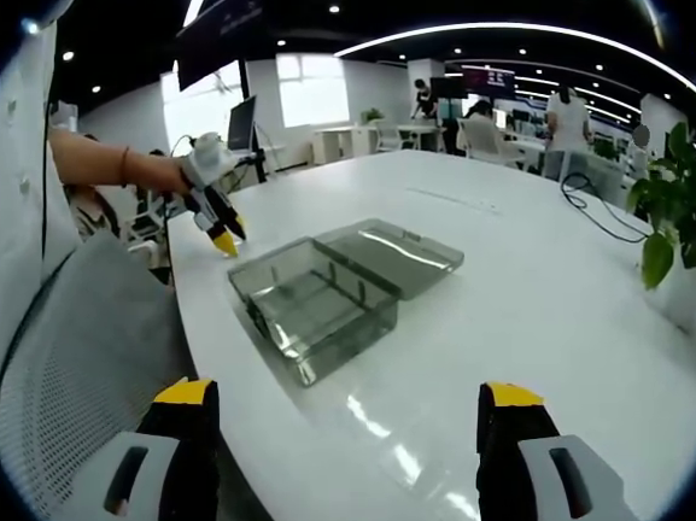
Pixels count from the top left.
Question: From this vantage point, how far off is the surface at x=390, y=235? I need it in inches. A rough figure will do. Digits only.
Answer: 14

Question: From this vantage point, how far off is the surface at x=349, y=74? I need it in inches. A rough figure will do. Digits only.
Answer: 186

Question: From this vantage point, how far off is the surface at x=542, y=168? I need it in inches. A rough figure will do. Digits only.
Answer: 74

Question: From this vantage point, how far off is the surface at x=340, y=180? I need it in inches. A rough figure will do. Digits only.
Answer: 30

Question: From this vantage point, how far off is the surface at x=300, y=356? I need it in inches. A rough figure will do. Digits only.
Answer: 7

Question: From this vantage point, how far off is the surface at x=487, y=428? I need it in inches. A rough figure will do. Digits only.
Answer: 3

